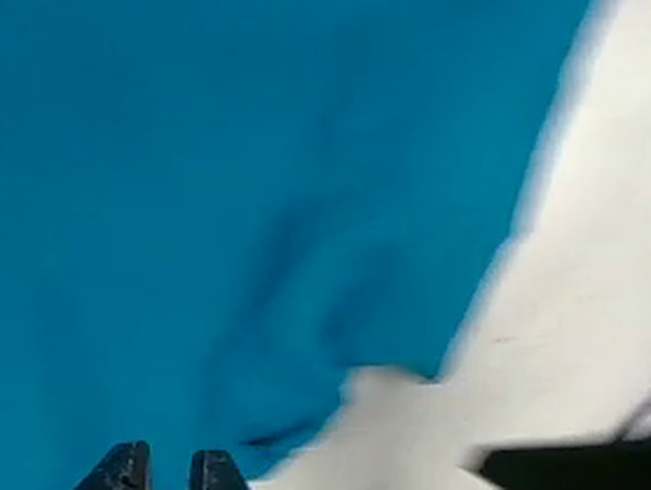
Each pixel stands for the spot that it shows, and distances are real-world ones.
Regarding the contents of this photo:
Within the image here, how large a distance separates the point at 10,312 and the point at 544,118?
0.28m

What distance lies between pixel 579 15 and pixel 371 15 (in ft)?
0.50

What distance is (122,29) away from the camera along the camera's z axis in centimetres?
25.2

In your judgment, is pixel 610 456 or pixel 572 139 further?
pixel 572 139

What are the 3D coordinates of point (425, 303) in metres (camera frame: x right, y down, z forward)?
(0.041, 0.026, 0.399)

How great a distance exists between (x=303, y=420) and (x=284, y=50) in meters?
0.14

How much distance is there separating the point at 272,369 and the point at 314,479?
85 mm

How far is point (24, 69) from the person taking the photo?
0.765 feet

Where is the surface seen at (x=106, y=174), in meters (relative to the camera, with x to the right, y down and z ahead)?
(-0.063, -0.020, 0.262)

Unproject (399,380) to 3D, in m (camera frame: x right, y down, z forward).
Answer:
(0.033, 0.062, 0.423)

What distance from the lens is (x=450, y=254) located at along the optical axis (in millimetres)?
404

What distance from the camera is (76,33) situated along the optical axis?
24.2 centimetres

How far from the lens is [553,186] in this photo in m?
0.48

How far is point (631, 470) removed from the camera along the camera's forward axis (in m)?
0.35

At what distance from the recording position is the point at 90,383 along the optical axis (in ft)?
0.90

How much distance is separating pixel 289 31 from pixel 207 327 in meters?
0.10

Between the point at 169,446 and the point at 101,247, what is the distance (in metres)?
0.08

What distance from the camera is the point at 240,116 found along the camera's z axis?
295 millimetres

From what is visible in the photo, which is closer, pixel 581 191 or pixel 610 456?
pixel 610 456

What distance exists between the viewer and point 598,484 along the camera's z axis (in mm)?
356
